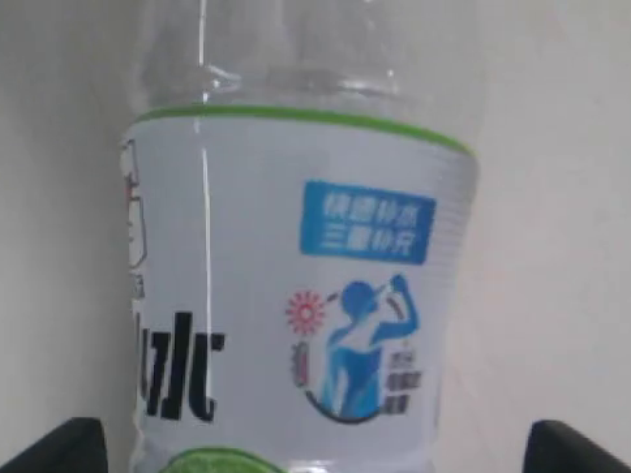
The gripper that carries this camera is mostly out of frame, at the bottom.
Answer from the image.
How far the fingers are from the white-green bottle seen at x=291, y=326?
I estimate 3.2 cm.
